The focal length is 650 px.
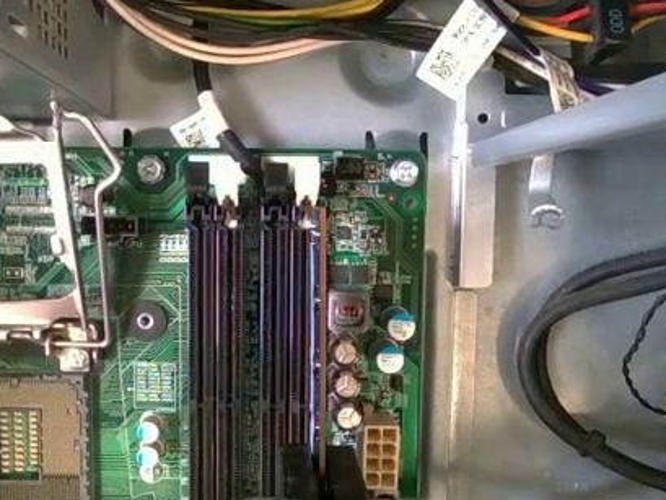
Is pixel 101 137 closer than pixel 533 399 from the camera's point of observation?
Yes

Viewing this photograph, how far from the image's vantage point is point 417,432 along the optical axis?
19.3cm

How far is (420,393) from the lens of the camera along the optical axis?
0.193m

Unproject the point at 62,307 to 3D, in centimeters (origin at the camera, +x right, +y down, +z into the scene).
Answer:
(-7.6, 1.6, 17.3)

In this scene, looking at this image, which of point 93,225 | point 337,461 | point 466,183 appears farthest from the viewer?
point 466,183

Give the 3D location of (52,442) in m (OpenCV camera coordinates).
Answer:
(-0.082, 0.056, 0.180)

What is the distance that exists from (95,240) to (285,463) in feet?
0.262

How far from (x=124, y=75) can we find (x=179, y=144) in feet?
0.086

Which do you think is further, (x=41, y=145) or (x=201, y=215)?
(x=201, y=215)

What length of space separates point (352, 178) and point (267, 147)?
28 mm

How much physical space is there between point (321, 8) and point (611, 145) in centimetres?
9.8

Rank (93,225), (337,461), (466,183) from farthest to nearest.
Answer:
(466,183), (93,225), (337,461)

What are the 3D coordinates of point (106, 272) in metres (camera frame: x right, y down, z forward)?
(-0.063, 0.006, 0.173)

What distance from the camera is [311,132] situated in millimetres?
194

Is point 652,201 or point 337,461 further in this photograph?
point 652,201

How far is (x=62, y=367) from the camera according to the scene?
0.587 ft

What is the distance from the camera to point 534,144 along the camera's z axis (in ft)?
0.493

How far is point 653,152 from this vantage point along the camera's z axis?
0.683 feet

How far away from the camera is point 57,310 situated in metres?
0.173

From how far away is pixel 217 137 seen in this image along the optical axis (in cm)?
18.0

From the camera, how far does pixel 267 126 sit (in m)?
0.192

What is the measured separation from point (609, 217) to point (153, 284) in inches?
5.56

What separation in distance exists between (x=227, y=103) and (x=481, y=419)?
4.97 inches
